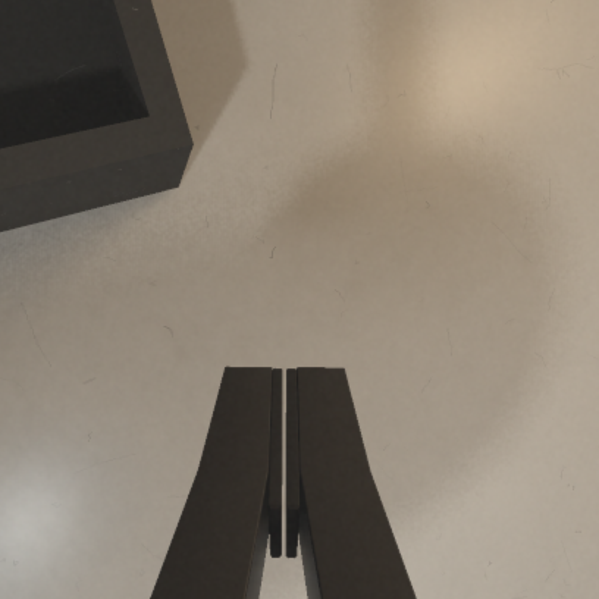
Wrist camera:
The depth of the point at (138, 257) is 14 centimeters.
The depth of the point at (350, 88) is 16 centimeters.
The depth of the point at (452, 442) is 19 centimeters.
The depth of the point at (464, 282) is 18 centimeters.
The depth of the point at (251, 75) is 15 centimeters.
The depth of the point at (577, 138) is 19 centimeters.
